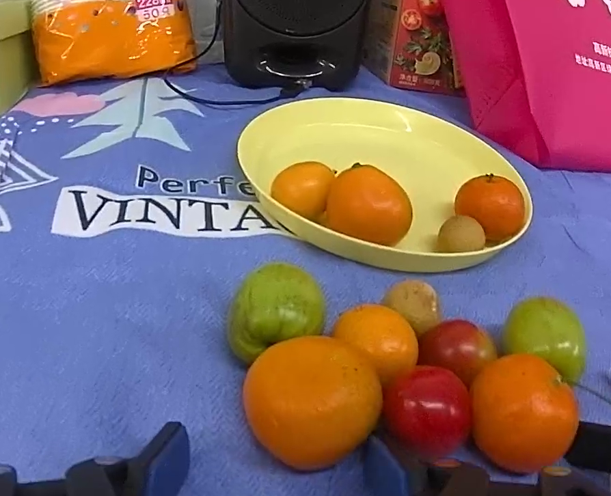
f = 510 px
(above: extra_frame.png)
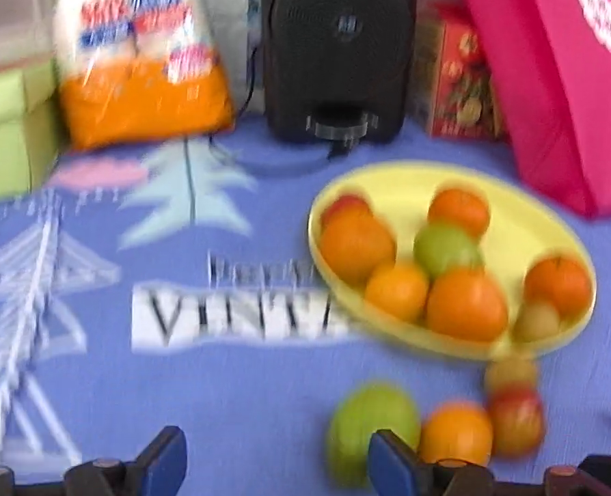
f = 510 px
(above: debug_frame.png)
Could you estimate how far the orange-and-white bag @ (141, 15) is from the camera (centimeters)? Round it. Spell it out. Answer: thirty-eight centimetres
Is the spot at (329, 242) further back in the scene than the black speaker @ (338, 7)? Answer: nope
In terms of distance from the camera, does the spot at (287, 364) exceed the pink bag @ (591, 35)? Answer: nope
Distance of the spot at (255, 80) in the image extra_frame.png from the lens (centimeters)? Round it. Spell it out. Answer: forty-three centimetres
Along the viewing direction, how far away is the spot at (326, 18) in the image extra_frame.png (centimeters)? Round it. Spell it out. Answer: forty-one centimetres
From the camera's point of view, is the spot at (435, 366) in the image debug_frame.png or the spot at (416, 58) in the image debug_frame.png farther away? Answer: the spot at (416, 58) in the image debug_frame.png
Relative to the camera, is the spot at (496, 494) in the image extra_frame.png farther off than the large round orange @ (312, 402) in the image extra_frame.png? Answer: nope
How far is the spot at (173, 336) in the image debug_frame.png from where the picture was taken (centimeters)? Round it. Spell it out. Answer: twenty-four centimetres
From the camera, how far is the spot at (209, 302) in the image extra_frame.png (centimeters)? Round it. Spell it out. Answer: twenty-one centimetres
